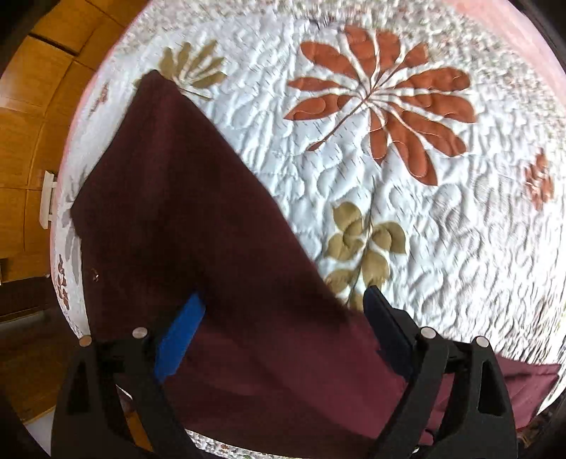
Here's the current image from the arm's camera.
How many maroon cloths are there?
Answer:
One maroon cloth
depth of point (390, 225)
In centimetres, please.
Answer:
~13.0 cm
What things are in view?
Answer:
Maroon cloth, floral quilted cover, wooden surface, dark gripper fingers
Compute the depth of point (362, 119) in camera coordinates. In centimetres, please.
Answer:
~12.9 cm
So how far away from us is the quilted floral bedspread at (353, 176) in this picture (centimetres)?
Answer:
~13.2 cm
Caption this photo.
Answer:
A dark maroon cloth lies spread over a white quilted cover with a leafy floral print, seen past a dark gripper.
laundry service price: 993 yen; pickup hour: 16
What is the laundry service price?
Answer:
The laundry service price is 993 yen.
